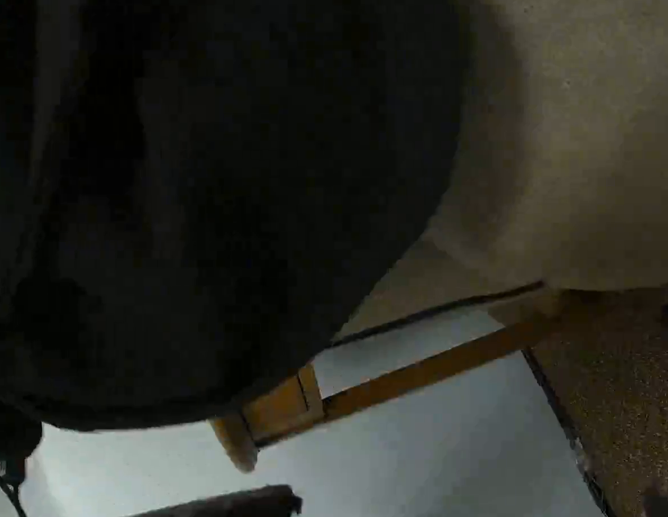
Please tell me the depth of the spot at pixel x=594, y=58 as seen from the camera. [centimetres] 16.3 centimetres
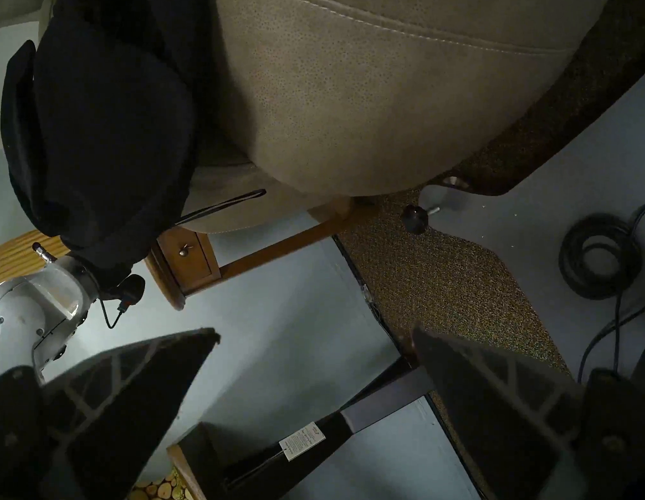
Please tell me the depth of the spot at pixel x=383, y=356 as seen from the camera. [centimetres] 115.3 centimetres
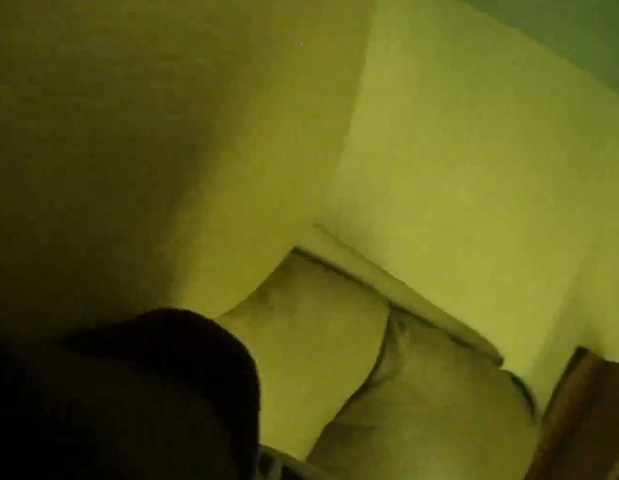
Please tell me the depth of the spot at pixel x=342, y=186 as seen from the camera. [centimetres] 110.8 centimetres
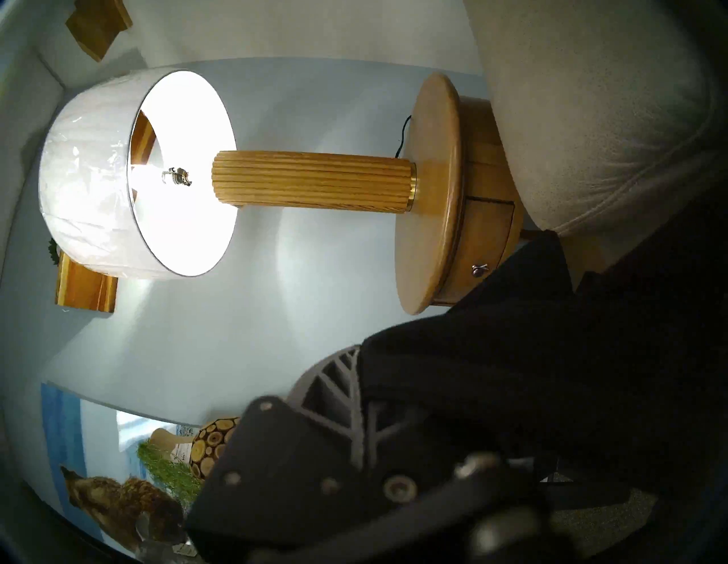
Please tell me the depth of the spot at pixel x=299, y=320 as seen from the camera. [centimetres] 89.0 centimetres
